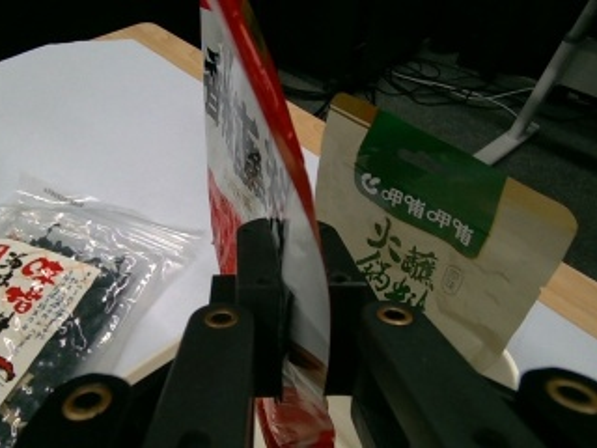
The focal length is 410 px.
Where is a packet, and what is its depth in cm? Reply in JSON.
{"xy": [458, 238], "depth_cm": 18.2}
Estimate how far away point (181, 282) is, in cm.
33.2
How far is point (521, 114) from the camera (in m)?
1.45
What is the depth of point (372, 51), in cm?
162.3
